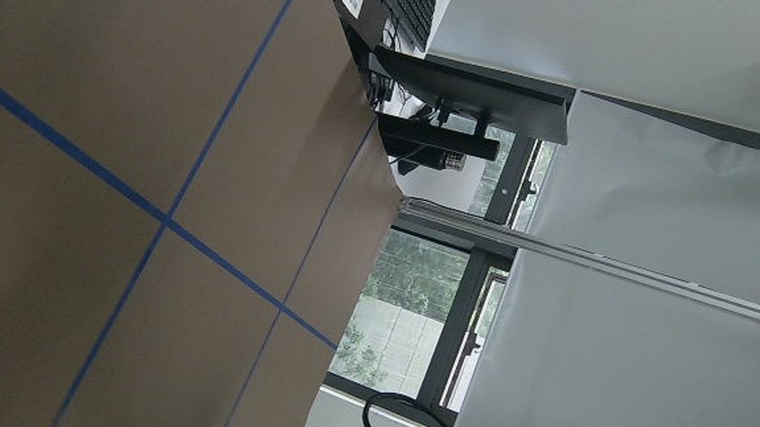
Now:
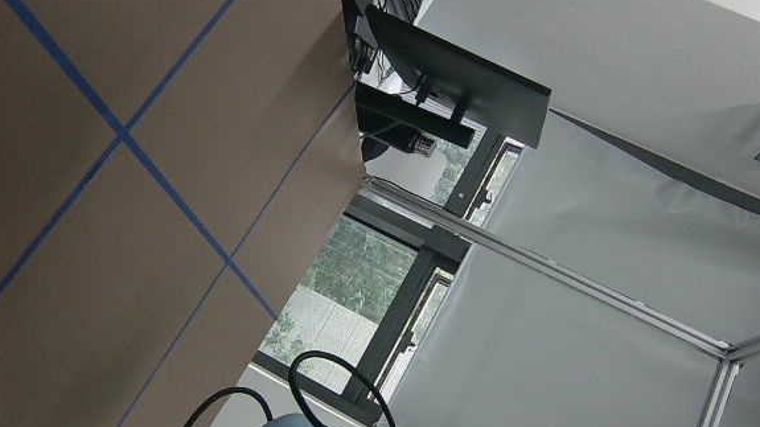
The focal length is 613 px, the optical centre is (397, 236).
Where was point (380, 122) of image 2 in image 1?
[407, 147]
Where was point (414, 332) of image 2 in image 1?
[477, 333]
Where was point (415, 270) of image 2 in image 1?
[470, 271]
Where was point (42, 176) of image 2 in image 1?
[102, 275]
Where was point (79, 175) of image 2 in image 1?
[134, 266]
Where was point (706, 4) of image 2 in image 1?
out of view
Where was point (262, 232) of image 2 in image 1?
[309, 273]
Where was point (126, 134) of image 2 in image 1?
[169, 220]
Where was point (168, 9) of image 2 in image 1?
[189, 104]
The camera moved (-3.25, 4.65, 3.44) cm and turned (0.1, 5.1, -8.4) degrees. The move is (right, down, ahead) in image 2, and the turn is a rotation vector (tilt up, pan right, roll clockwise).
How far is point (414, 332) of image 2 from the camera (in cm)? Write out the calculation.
In image 1: (477, 333)
Lens distortion: small
Without the rotation = (477, 333) rotated by (-0.1, -5.1, 8.4) degrees = (407, 340)
Disparity in y = 340 − 332 = 8 px, too small to triangulate
Depth ≈ 296.7 cm
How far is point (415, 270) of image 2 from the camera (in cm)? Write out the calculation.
In image 1: (470, 271)
Lens distortion: small
Without the rotation = (470, 271) rotated by (-0.1, -5.1, 8.4) degrees = (409, 278)
Disparity in y = 278 − 270 = 8 px, too small to triangulate
Depth ≈ 304.3 cm
